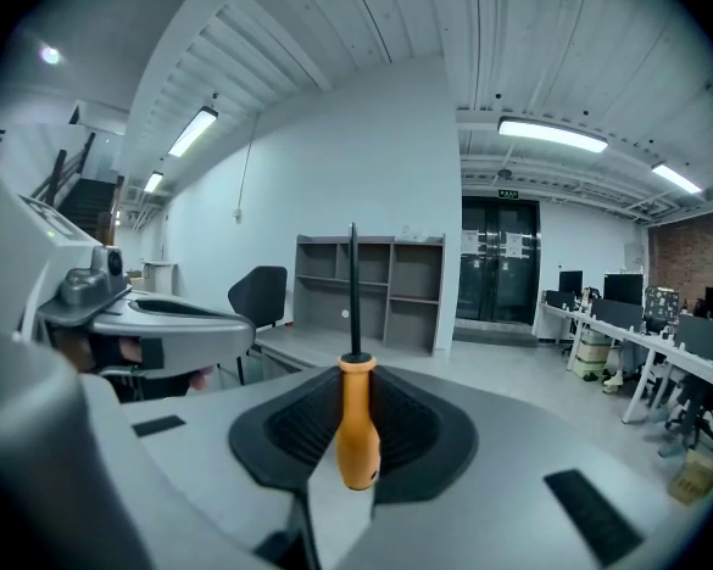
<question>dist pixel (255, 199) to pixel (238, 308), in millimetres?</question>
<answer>~1100mm</answer>
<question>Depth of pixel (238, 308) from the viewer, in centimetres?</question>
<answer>~96.9cm</answer>
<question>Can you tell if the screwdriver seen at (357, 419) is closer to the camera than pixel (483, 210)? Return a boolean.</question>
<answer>true</answer>
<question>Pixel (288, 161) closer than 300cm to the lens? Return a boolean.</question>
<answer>true</answer>
